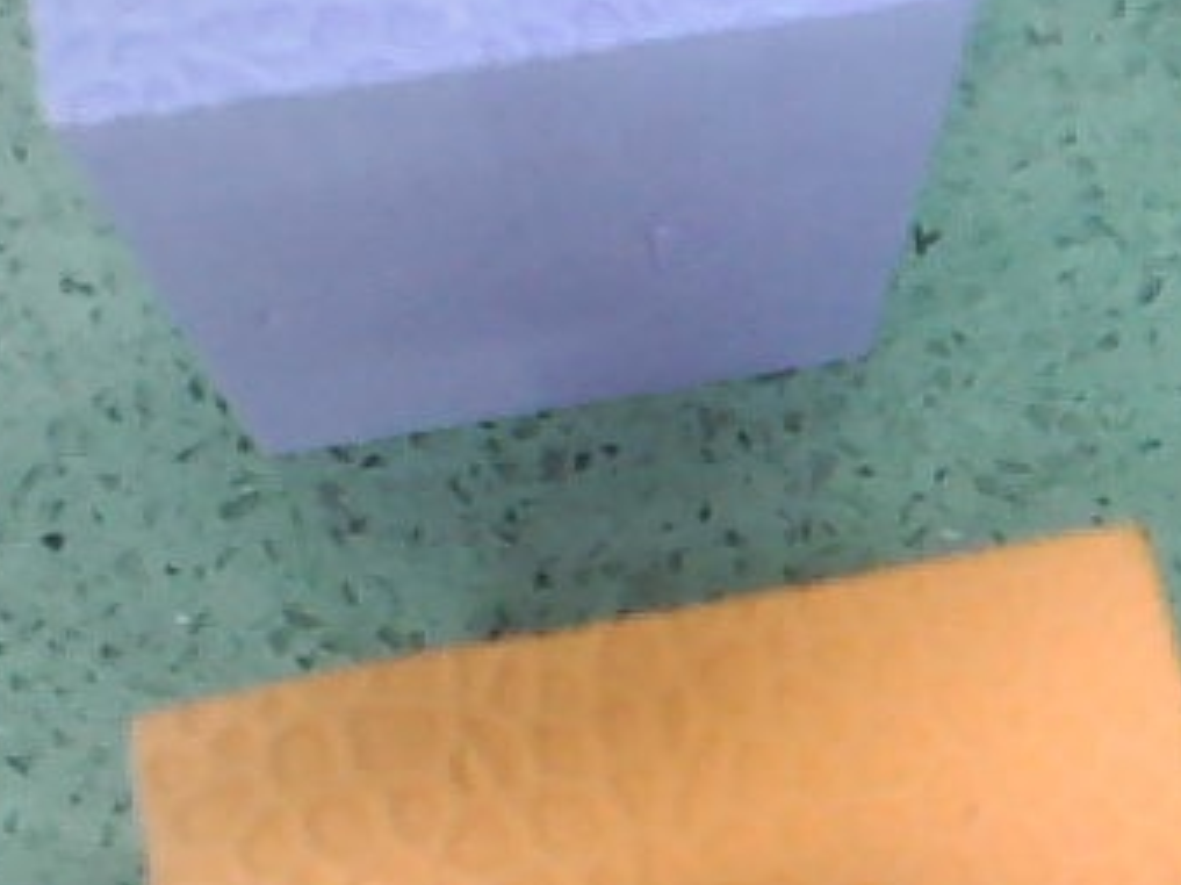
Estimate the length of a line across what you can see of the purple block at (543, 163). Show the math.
Physical size ~ 6.0 cm
Opposite edges: (81, 163), (924, 163)
Size in pixels = 924 - 81 = 843 px
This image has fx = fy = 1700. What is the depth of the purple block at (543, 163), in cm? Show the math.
Depth = focal length * physical size / size in pixels = 1700 * 6.0 / 843 = 12.1 cm
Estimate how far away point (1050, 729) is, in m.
0.100
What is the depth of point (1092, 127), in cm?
17.4
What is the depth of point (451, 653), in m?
0.098
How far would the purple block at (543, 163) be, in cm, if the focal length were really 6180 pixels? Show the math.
Depth = focal length * physical size / size in pixels = 6180 * 6.0 / 843 = 44.0 cm
